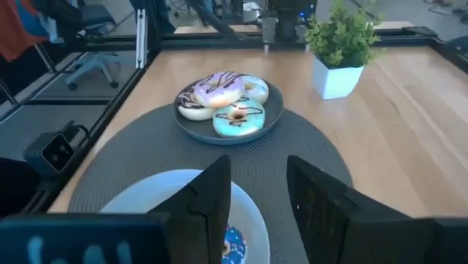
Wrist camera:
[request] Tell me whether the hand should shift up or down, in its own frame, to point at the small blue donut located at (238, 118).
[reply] down
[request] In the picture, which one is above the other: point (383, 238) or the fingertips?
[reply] the fingertips
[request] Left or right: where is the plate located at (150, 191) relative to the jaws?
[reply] left
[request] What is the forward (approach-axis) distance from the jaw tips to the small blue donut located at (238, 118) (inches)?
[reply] about 10.3 inches
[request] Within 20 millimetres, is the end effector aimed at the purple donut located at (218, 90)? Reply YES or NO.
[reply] NO
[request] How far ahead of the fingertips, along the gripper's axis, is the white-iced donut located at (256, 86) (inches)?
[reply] about 13.4 inches
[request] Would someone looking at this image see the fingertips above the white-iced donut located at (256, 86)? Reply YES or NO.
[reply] NO
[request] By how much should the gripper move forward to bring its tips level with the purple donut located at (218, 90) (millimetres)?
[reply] about 276 millimetres
